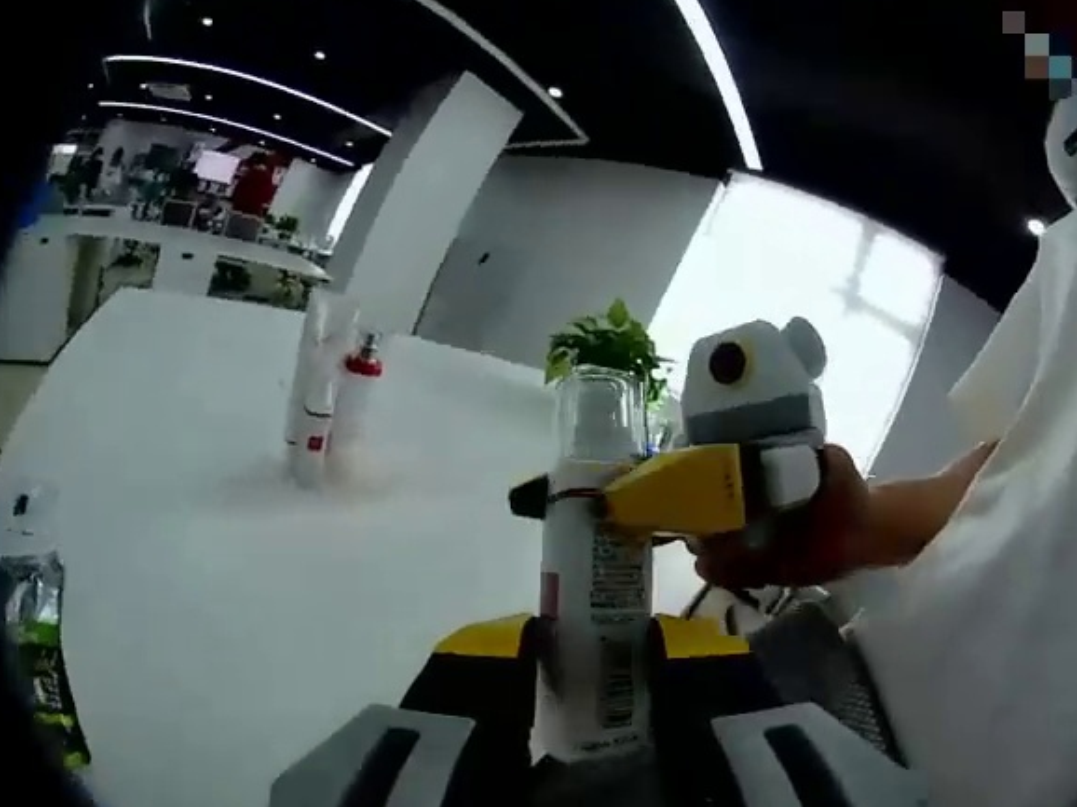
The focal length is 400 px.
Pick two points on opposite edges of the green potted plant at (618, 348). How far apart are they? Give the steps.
Physical span ≈ 34.9 cm
Edges: (555, 334), (662, 358)
Apparent span = √((662 − 555)² + (358 − 334)²) = 110 px
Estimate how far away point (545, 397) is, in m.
1.25
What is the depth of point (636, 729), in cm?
8.8
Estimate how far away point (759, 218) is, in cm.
226.8
